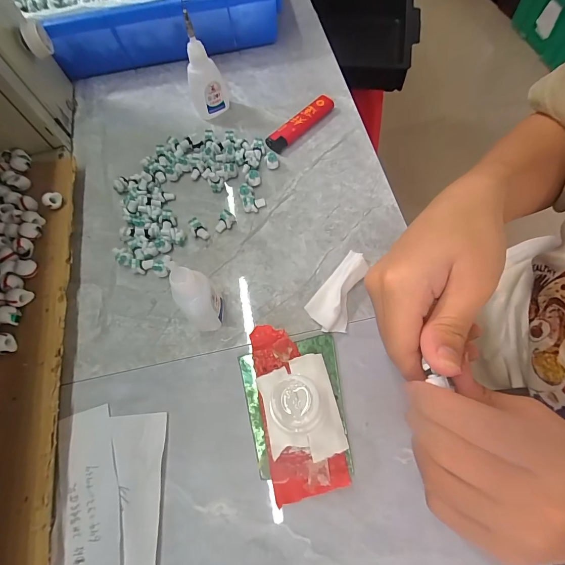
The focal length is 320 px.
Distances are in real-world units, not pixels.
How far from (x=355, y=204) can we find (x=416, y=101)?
180.1 centimetres

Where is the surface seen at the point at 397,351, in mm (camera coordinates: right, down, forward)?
(63, 38, 177)

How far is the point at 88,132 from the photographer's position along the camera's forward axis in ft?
1.14

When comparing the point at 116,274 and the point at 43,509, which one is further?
the point at 116,274

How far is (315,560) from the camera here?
183mm

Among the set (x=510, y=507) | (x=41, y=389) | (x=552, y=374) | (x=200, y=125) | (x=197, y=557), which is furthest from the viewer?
(x=200, y=125)

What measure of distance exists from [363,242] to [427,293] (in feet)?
0.34

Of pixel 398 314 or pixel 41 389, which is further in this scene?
pixel 41 389

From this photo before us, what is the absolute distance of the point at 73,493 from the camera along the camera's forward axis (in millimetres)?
207

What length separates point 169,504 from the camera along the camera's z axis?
200mm

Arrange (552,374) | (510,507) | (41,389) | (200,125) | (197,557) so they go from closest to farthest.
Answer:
(510,507)
(197,557)
(41,389)
(552,374)
(200,125)

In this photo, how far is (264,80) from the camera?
353 millimetres

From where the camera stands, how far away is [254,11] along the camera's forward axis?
340mm

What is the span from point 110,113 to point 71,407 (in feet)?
0.99

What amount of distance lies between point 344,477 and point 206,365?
115 mm

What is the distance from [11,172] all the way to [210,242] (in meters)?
0.20

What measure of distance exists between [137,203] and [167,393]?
0.17m

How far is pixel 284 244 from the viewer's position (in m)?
0.27

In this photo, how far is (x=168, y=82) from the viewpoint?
14.47 inches

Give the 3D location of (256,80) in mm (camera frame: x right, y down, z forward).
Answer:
(-28, -222, 356)

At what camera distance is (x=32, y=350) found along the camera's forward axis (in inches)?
9.26

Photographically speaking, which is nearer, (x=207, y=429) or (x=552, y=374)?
(x=207, y=429)

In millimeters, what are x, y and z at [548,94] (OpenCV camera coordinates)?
(225, -159, 275)
